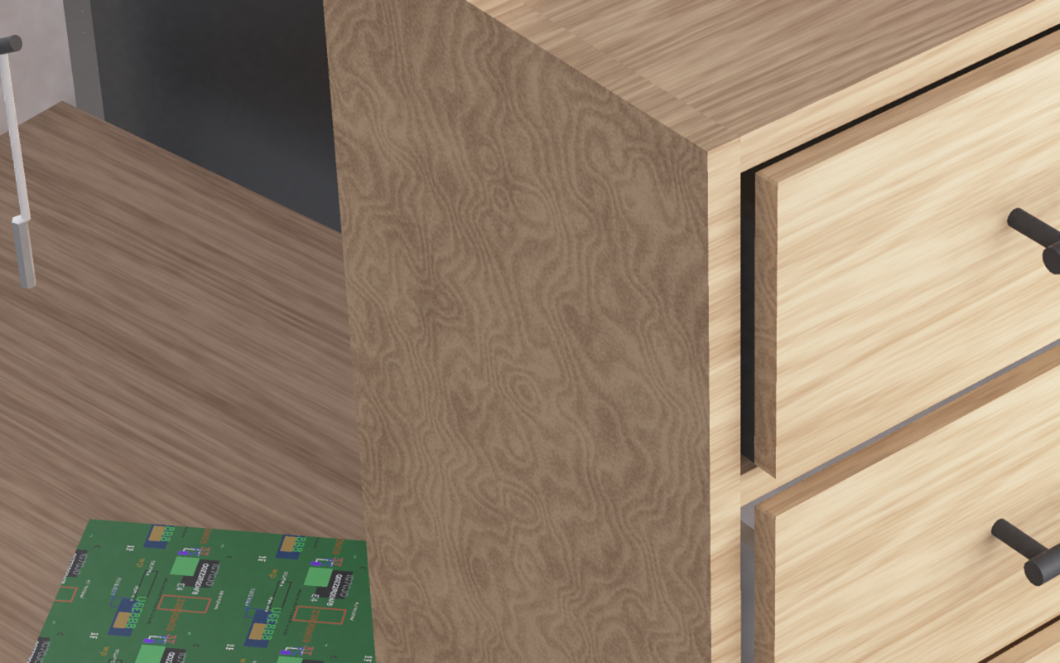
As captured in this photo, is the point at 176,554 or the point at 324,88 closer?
the point at 176,554

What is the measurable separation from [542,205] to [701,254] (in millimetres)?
96

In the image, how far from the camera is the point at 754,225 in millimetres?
1243

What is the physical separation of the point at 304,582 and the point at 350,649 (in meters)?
0.065

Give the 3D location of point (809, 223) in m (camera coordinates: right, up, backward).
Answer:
(0.099, 0.038, -1.238)

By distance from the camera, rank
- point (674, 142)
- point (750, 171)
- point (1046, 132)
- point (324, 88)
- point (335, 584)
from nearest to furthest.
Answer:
point (674, 142)
point (1046, 132)
point (750, 171)
point (335, 584)
point (324, 88)

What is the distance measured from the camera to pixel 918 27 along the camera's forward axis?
1.269 m

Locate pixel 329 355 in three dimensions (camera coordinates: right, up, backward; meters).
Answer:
(-0.123, -0.015, -2.159)

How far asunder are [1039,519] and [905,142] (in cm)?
22.7

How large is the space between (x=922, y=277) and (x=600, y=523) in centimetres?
16.7

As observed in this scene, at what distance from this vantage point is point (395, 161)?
54.57 inches

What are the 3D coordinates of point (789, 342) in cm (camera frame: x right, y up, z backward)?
(9.3, -0.4, -126.1)

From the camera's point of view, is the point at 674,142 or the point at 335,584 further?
the point at 335,584

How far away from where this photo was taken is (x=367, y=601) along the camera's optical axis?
1938 mm

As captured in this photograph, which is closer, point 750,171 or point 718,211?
point 718,211

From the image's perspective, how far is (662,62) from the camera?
4.118ft

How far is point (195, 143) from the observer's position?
7.956 feet

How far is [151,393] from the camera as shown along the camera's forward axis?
6.999 ft

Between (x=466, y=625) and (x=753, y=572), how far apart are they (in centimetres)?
19.7

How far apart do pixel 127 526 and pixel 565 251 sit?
74.7 cm

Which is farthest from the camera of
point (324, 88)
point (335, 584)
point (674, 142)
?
point (324, 88)

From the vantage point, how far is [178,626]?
192.6 centimetres

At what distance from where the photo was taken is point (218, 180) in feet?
7.631
